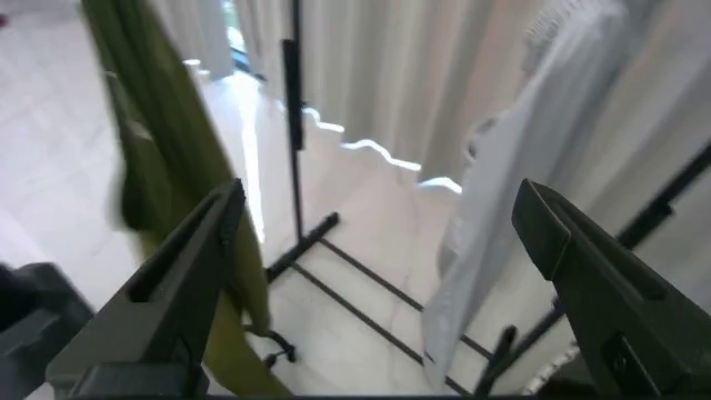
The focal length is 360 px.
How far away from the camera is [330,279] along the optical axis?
1204mm

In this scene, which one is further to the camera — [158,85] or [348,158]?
[348,158]

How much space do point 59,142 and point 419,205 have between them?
161.6 centimetres

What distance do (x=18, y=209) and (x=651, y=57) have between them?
2106 millimetres

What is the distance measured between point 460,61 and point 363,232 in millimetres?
687

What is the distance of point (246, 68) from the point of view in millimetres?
2079

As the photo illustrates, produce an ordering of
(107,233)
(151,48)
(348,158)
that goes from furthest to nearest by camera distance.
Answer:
(348,158) → (107,233) → (151,48)

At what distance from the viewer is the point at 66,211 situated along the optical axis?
4.392 ft

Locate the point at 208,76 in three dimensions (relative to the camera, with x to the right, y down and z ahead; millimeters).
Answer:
(-822, -706, 2053)

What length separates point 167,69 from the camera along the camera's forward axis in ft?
1.261

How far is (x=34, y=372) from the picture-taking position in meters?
0.495

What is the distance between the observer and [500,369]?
903 mm

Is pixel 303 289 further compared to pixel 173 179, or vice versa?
pixel 303 289

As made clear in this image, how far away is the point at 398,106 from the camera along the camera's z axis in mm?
1473

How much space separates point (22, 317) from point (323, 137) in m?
1.355

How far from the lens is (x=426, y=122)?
1.465m

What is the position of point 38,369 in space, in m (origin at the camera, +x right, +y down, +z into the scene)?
(-0.437, 0.237, 0.496)

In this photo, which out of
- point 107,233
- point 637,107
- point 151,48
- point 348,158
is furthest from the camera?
point 348,158

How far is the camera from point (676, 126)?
0.944m

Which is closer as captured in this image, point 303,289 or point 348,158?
point 303,289

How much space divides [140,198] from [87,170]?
1.382 meters

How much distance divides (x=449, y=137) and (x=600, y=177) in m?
0.527

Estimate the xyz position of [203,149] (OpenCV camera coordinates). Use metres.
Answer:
(-0.185, -0.063, 0.450)
